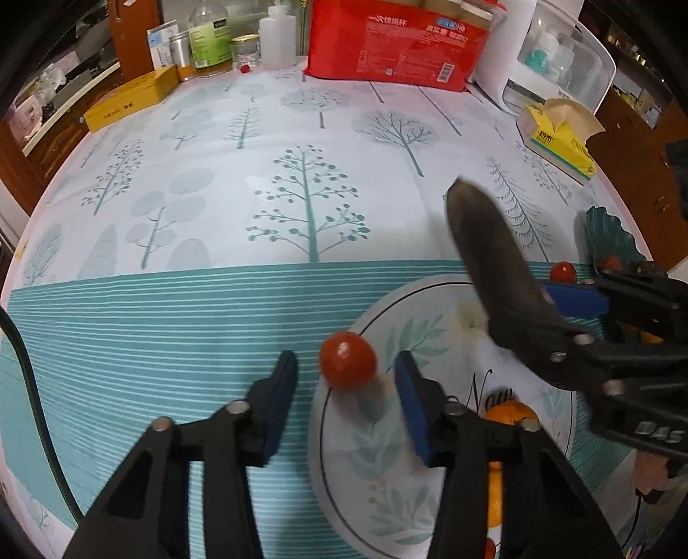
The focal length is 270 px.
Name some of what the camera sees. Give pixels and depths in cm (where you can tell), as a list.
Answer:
- tissue pack (559, 138)
- red package (396, 43)
- cherry tomato (347, 360): 11.7 cm
- yellow box (129, 97)

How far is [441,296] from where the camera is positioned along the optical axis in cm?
16.1

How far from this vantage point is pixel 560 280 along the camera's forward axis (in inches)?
6.33

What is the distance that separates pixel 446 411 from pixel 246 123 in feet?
0.989

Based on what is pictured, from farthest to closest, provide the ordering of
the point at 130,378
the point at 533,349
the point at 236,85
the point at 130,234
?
the point at 236,85 > the point at 130,234 > the point at 130,378 > the point at 533,349

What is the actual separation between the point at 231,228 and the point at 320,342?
100mm

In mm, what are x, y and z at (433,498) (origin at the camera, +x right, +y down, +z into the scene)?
(51, 116, 108)

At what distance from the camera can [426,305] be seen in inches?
6.19

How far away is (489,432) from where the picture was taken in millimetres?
65

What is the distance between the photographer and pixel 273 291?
0.499ft

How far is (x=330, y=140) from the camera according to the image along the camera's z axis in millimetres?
220

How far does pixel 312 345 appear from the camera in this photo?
141mm

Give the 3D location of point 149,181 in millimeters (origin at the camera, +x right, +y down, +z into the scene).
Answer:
(-184, -105, 186)

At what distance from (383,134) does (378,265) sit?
0.159m

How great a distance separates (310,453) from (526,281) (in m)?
0.136

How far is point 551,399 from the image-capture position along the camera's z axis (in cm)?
13.5

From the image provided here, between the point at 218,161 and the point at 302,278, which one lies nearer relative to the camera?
the point at 302,278

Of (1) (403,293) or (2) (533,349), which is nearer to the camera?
(2) (533,349)
